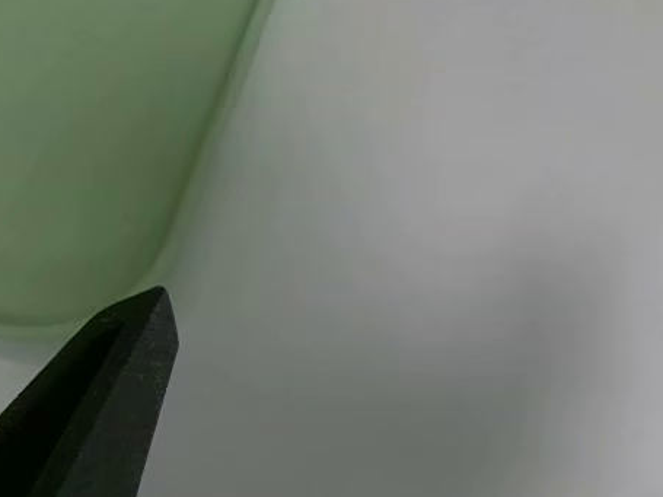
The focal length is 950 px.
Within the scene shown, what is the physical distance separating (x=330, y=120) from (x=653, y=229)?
89 mm

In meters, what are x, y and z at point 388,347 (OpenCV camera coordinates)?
(0.014, 0.025, 0.233)

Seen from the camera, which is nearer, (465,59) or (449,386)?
(449,386)

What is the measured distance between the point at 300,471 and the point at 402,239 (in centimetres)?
6.3

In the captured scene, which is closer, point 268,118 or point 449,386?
point 449,386

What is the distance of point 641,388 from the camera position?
23.0cm

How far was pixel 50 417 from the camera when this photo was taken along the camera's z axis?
9.5 cm

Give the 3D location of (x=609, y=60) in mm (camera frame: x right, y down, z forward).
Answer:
(76, -51, 258)

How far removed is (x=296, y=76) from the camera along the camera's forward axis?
0.255 metres

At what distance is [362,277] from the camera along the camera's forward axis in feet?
0.784

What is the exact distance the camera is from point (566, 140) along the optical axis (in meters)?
0.250

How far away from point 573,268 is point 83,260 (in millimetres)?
121

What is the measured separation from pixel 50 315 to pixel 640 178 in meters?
0.153

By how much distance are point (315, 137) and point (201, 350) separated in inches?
2.44

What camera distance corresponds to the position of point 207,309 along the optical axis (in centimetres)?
23.6

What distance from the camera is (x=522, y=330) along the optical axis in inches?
9.24

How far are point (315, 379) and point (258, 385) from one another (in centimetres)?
1.4

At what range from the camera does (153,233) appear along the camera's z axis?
0.240 m

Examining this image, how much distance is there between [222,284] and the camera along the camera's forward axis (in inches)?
9.37

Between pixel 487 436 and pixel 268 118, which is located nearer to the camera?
pixel 487 436

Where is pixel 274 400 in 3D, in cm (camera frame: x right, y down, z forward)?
(-1.3, 3.7, 22.9)
